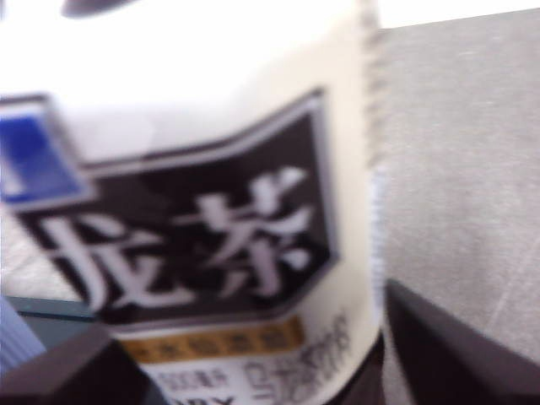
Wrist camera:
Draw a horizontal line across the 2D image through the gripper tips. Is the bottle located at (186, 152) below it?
No
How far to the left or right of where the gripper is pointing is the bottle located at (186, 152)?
Left by 0.5 inches
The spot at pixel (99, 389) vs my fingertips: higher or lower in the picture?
Lower
